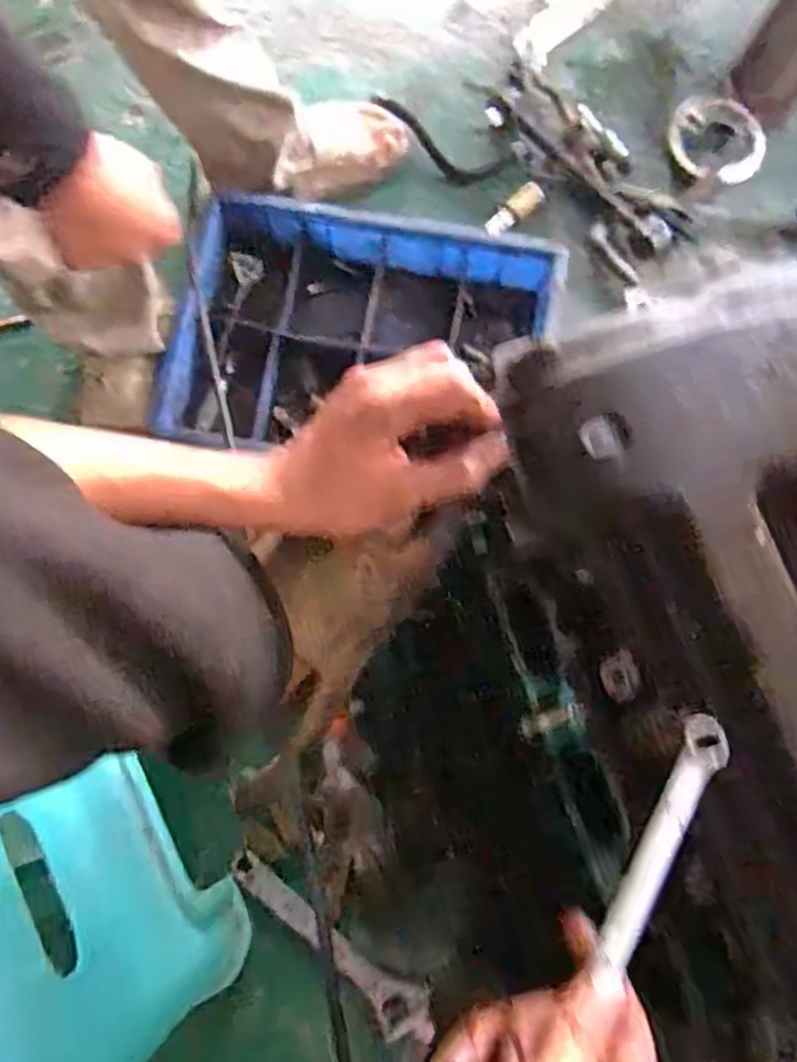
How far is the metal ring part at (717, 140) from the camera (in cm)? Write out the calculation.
Opposite edges: (666, 140), (767, 140)
Actual span ≈ 13.6 cm
Span in pixels = 767 - 666 = 101 px
Focal length ≈ 790 px
Distance = focal length × actual span / span in pixels = 790 × 13.6 / 101 = 106.4 cm
